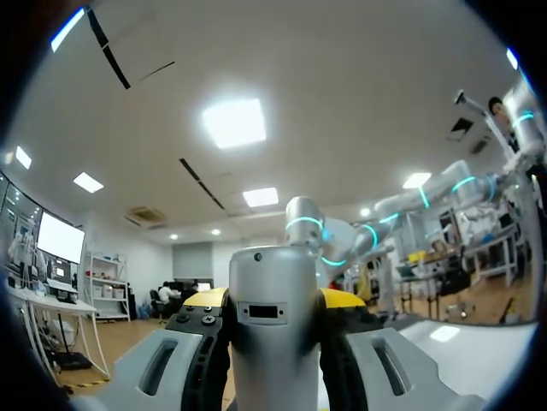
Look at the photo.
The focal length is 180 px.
the point at (142,175) behind the point at (288,91) (depth): 72 cm
estimated depth of the point at (420,175): 320 cm
the point at (168,173) depth (from camera): 235 cm
less depth (the point at (141,111) vs the point at (379,115)): the point at (141,111)
the point at (168,173) to the point at (420,175) dist: 506 cm
